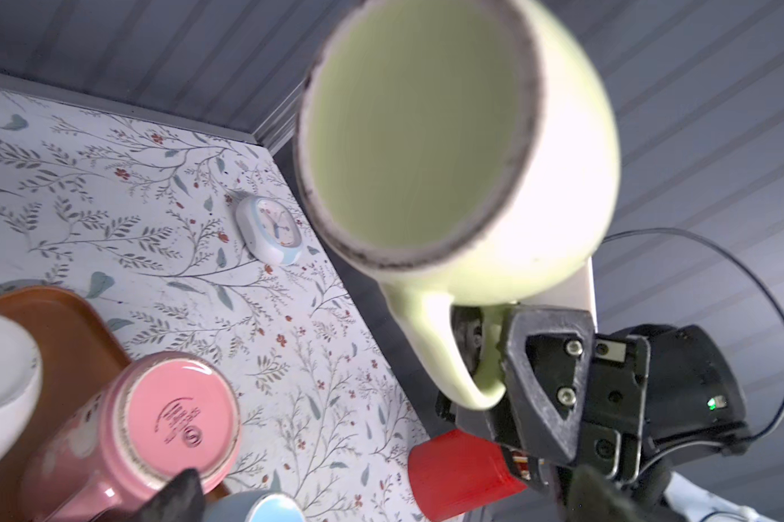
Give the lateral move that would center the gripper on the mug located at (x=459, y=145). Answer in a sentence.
The off-center distance of the mug located at (x=459, y=145) from the gripper centerline is 1.5 cm to the right.

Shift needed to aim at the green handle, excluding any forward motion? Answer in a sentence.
Lining the jaws up with the green handle requires a translation of 0.8 cm to the right and 4.0 cm up.

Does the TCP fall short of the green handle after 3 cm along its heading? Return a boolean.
False

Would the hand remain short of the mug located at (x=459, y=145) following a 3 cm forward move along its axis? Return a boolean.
False

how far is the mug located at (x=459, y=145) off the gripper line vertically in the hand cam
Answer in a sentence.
Viewed through the wrist-mounted camera, the mug located at (x=459, y=145) is displaced vertically from the gripper's boresight by 7.5 cm up.

